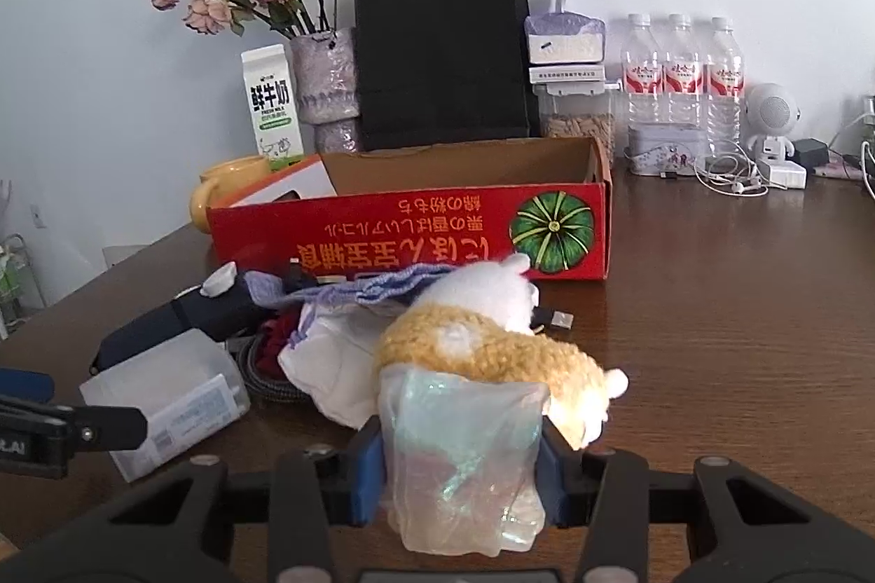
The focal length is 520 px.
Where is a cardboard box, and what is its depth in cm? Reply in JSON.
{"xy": [534, 195], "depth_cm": 34.6}
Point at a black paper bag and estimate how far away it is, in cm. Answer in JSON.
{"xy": [437, 37], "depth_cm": 68.0}
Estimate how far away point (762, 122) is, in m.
0.640
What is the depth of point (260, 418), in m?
0.265
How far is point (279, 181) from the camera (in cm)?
51.5
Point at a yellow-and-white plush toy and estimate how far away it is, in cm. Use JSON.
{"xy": [468, 325], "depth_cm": 22.3}
